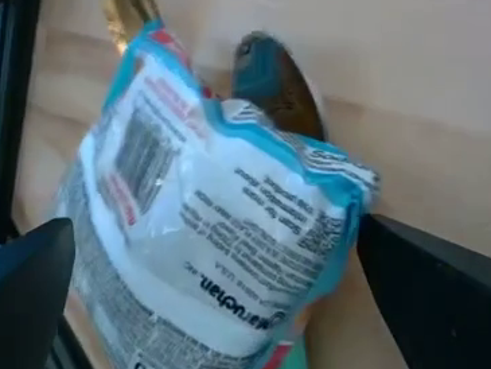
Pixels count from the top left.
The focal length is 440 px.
How far is it from the fingertips to the packet? Round it.
Answer:
The separation between the fingertips and the packet measures 1 centimetre.
